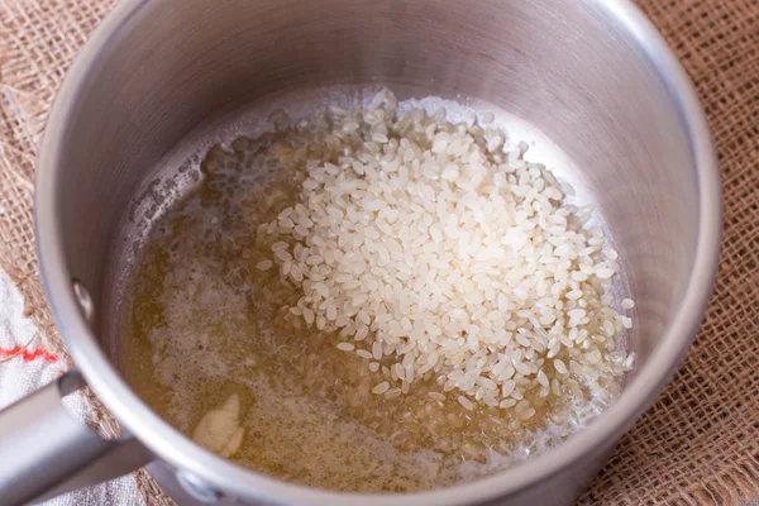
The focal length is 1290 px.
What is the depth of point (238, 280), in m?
0.36
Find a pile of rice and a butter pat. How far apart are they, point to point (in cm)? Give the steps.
Pile of rice: at (449, 262), depth ≈ 35.1 cm
Butter pat: at (222, 428), depth ≈ 33.4 cm
Offset in the image plane ≈ 7.4 cm
Depth offset = 35.1 - 33.4 = 1.7 cm
Straight-line distance = √(offset in the image plane² + depth offset²) = √(7.4² + 1.7²) = 7.6 cm
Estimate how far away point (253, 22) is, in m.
0.36
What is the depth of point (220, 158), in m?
0.38
